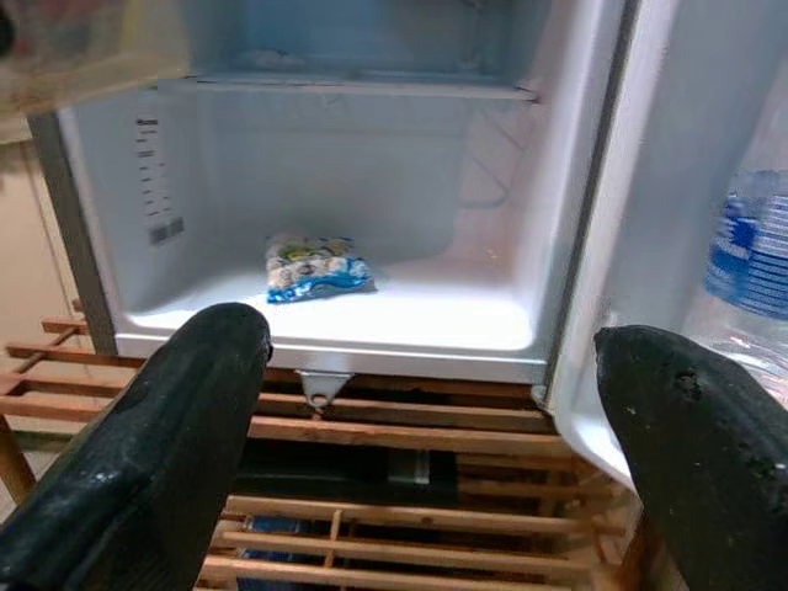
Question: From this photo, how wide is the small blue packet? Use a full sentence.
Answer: Width-wise, the small blue packet comes in at 10 cm.

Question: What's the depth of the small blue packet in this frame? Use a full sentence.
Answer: The small blue packet is at a depth of 50 cm.

